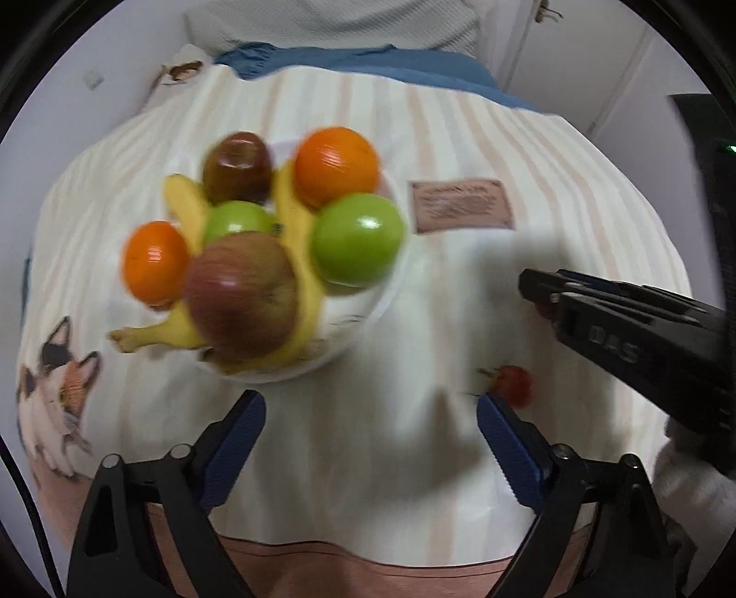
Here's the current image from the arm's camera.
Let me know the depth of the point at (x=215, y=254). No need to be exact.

Close to 11 centimeters.

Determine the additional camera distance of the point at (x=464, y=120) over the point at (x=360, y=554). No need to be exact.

That's about 10 centimeters.

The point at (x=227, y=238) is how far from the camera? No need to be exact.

Around 12 centimeters.

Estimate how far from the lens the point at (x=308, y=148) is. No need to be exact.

Looks like 16 centimeters.

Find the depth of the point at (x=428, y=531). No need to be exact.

Roughly 13 centimeters from the viewpoint.

